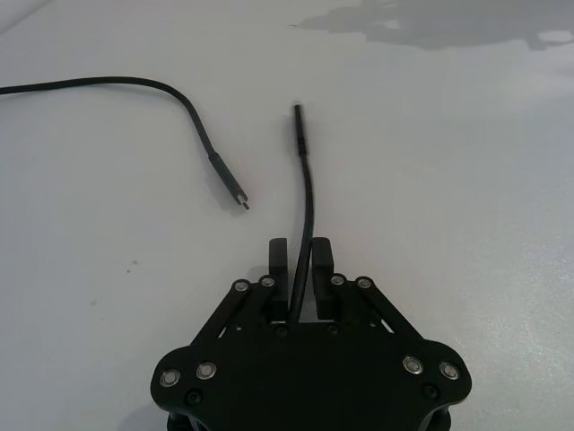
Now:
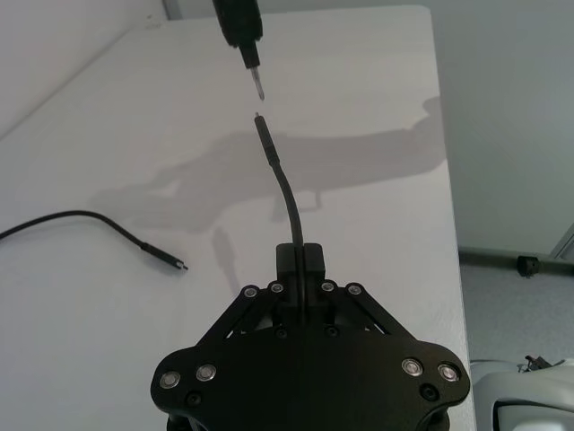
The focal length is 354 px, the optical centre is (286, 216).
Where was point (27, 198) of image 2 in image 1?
[118, 44]
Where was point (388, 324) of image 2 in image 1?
on the gripper
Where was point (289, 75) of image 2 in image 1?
out of view
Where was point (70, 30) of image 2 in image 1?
out of view
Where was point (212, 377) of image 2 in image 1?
on the gripper
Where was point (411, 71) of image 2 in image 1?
out of view
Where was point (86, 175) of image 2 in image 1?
[181, 29]
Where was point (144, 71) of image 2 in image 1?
out of view
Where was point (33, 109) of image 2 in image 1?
out of view
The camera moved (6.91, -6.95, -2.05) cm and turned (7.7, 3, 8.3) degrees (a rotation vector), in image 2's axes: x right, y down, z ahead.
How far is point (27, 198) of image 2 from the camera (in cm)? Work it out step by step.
Match in image 1: (118, 44)
Lens distortion: small
Corrected for the turn = (118, 44) rotated by (-7.7, -3, -8.3) degrees = (84, 122)
Shift in y = 122 - 198 = -76 px
Pixels from centre = 122 - 216 = -94 px
Depth = (focal length × move down - pixels from centre × move ahead) / shift = (354 × (-6.95) - (-94) × (-2.05)) / (-76) = (-2460.3 - 192.7) / (-76) = -2653 / (-76) = 34.9 cm
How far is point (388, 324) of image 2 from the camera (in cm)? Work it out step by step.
Match in image 1: it moves with the camera, so can't triangulate
Depth ≈ 13.3 cm
